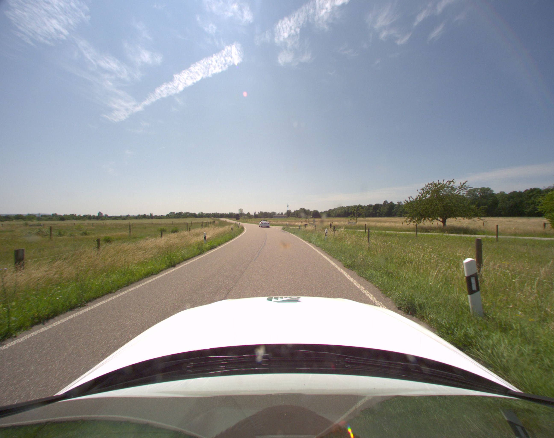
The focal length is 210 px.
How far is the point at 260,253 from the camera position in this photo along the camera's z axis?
1001 centimetres

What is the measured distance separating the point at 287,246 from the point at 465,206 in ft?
90.3

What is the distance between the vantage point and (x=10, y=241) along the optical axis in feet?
69.3

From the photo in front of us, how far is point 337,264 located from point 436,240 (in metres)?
18.8

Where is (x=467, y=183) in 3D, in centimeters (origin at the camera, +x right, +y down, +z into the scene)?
(2361, -426, 2626)

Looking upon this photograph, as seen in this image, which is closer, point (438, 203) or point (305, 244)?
point (305, 244)

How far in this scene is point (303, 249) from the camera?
11112mm

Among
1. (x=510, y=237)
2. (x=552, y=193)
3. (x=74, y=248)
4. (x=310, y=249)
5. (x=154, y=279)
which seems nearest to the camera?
(x=154, y=279)

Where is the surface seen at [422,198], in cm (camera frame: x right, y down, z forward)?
(1846, -253, 2710)

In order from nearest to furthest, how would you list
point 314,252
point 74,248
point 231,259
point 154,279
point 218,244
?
point 154,279
point 231,259
point 314,252
point 218,244
point 74,248

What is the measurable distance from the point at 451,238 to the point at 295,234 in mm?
15427

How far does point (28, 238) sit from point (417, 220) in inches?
2068

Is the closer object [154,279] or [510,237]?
[154,279]

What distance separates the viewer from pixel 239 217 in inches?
1358

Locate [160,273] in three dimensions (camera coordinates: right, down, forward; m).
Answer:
(-4.00, 1.81, 6.89)

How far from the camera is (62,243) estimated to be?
22732mm

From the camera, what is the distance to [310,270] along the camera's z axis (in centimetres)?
638

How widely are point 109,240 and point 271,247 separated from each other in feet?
66.9

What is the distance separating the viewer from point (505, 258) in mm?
9834

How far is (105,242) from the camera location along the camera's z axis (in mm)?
21904

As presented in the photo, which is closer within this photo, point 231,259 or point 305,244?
point 231,259

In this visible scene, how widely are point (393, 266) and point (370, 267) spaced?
3.18ft

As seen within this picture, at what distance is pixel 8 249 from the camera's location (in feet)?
57.7
